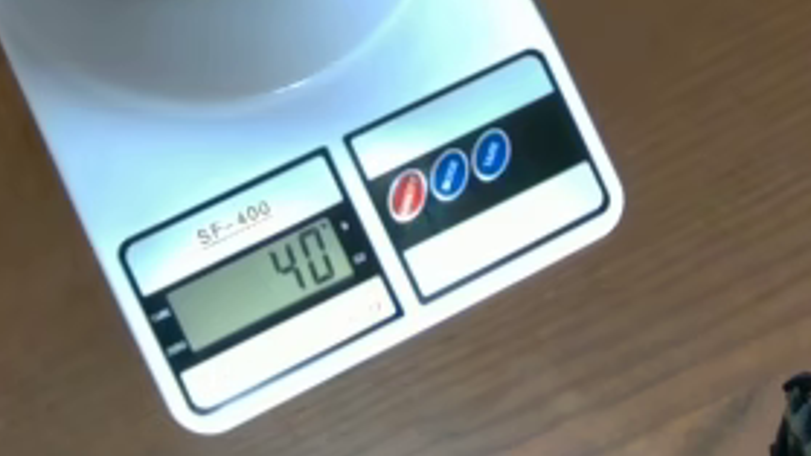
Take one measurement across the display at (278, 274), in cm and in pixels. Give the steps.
True span ~ 5.1 cm
Edge pixels: (181, 322), (340, 245)
Apparent span = sqrt((340 - 181)**2 + (322 - 245)**2) = 177 px
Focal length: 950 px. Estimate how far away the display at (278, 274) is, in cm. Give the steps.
Distance from the camera = focal length * true span / apparent span = 950 * 5.1 / 177 = 27.4 cm
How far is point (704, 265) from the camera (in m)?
0.308
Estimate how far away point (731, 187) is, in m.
0.314
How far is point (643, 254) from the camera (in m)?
0.307
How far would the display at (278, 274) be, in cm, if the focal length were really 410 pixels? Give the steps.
Distance from the camera = focal length * true span / apparent span = 410 * 5.1 / 177 = 11.8 cm
